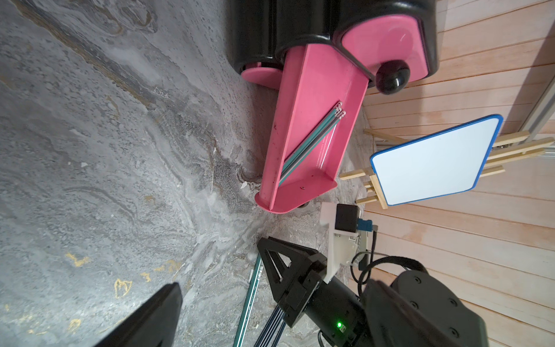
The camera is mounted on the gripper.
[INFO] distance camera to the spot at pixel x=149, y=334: 6 centimeters.
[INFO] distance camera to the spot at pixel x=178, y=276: 20 centimeters.
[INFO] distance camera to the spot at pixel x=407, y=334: 7 centimeters.
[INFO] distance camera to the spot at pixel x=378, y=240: 73 centimeters.
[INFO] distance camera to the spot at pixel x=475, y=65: 46 centimeters.
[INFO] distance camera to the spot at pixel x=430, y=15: 14 centimeters.
